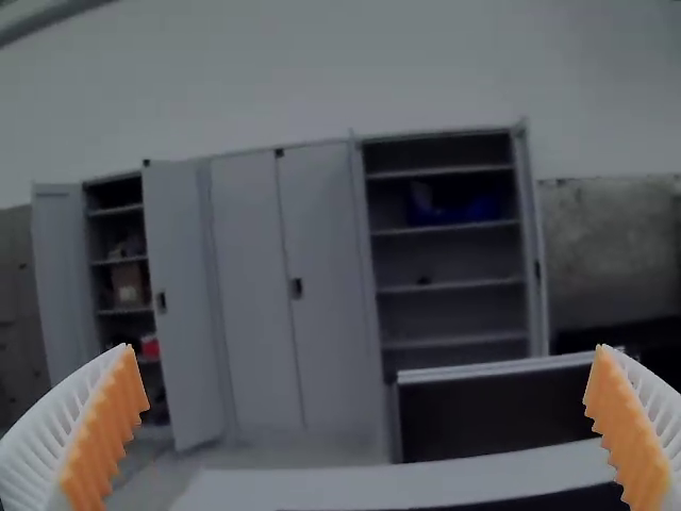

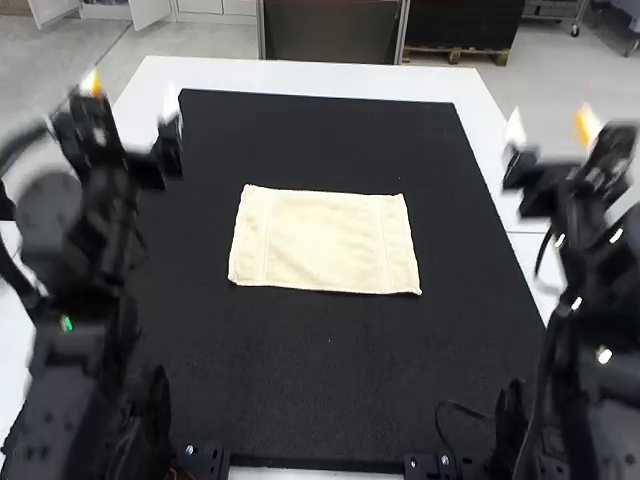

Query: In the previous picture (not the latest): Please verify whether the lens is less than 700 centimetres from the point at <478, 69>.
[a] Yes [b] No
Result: [a] Yes
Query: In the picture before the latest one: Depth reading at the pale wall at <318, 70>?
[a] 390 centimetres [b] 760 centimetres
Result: [a] 390 centimetres
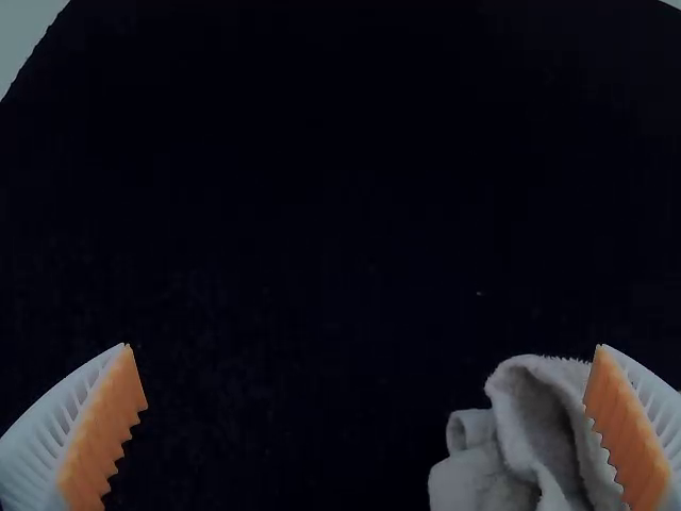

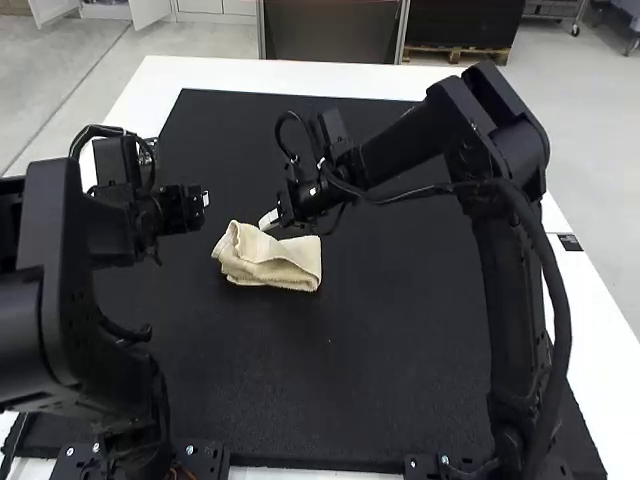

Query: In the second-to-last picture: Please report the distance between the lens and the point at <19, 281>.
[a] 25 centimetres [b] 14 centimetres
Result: [a] 25 centimetres
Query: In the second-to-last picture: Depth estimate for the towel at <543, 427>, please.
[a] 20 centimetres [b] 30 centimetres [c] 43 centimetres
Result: [a] 20 centimetres
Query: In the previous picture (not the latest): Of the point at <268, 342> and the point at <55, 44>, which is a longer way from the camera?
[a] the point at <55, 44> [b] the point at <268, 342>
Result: [a] the point at <55, 44>
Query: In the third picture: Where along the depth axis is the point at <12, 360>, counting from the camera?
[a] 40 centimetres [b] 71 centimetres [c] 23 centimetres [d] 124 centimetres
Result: [c] 23 centimetres
